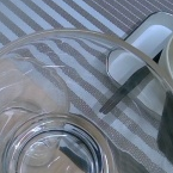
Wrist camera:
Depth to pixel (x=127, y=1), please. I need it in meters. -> approximately 0.393 meters
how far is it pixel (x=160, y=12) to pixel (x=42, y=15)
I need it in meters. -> approximately 0.159 meters
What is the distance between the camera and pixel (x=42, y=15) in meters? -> approximately 0.343 meters
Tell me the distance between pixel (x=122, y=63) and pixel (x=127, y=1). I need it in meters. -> approximately 0.328 meters
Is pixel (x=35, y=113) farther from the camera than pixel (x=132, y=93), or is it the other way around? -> pixel (x=35, y=113)
